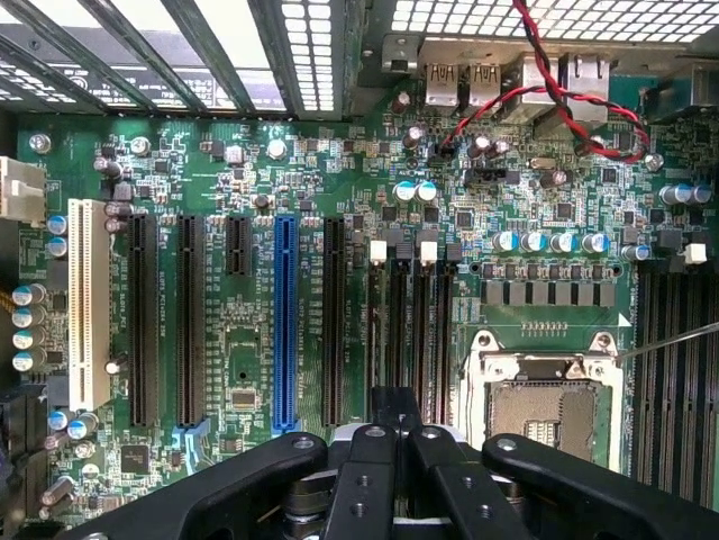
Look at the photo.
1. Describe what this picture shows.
A black gripper is positioned over a green computer motherboard inside a metal case, with expansion slots, memory slots and an open processor socket in view.
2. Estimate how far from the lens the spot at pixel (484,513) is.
Around 3.0 inches.
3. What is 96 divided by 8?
12
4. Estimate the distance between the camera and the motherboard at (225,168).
Around 7.6 inches.
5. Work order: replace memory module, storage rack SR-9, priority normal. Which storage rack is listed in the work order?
SR-9
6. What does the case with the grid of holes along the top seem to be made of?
It seems to be made of metal.
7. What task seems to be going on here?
A gripper seems to be working on the inside of a computer, perhaps to fit or remove a part.
